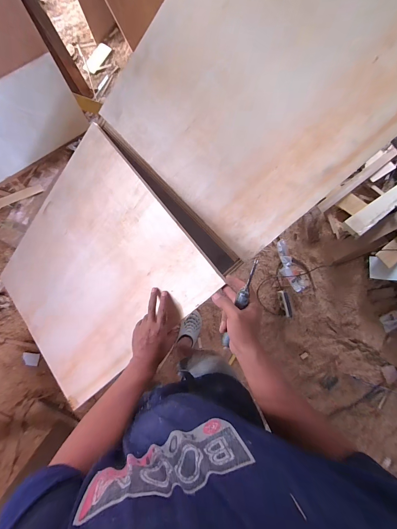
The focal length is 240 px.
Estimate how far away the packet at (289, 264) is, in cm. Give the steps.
Endpoints: (276, 242), (306, 288)
True size: about 34.9 cm
Apparent size = sqrt((306 - 276)^2 + (288 - 242)^2) = 55 px
Depth = focal length * true size / apparent size = 240 * 34.9 / 55 = 152.3 cm
